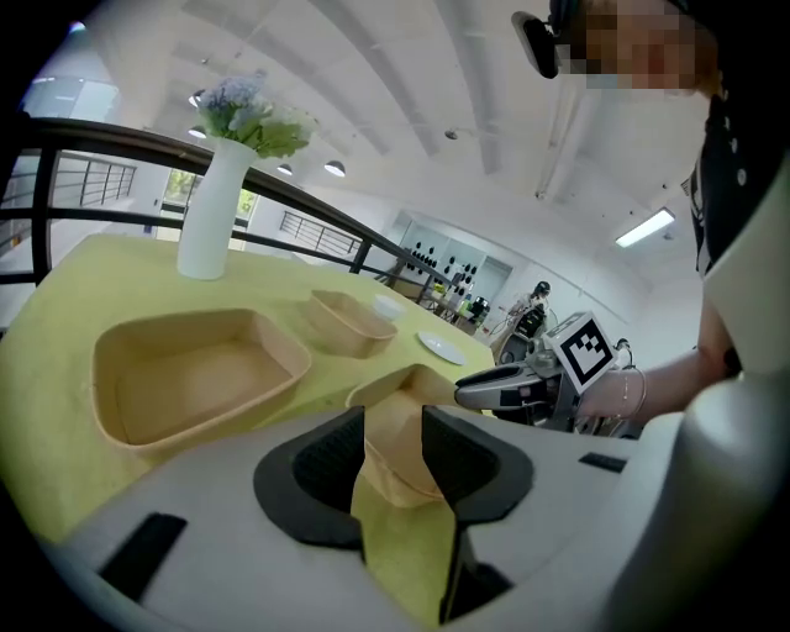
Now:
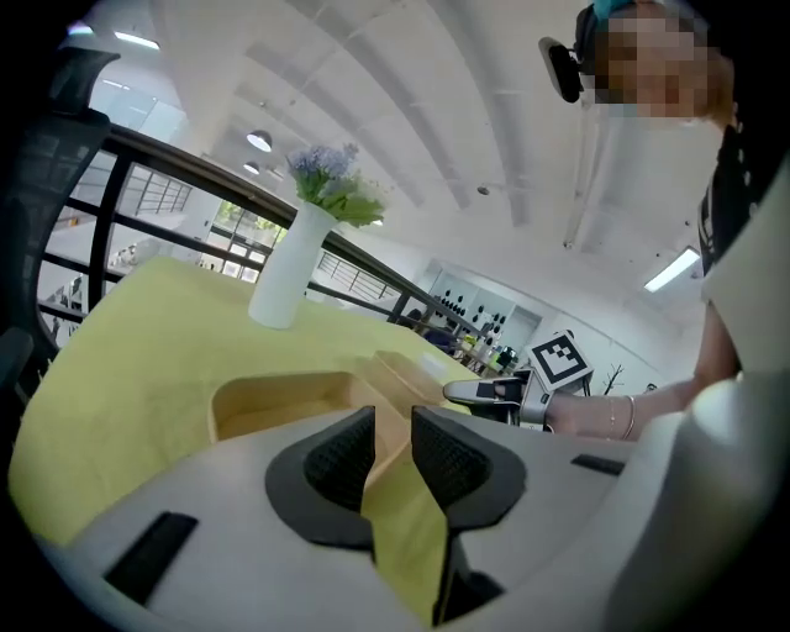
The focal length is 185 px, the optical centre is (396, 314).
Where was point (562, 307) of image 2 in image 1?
[533, 258]
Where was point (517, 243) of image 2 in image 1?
[488, 192]
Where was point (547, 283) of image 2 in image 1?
[518, 232]
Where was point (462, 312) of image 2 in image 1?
[433, 264]
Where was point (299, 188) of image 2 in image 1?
[210, 126]
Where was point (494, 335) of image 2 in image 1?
[466, 285]
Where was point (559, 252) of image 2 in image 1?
[531, 203]
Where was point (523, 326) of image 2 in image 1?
[495, 276]
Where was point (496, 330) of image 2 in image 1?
[468, 280]
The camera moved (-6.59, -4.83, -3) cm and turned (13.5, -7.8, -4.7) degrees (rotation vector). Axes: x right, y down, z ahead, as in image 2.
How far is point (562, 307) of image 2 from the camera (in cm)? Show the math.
In image 1: (533, 258)
Lens distortion: too large to triangulate
Depth by eye ≈ 286.3 cm
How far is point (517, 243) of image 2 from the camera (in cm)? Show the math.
In image 1: (488, 192)
Lens distortion: too large to triangulate
Depth by eye ≈ 354.2 cm
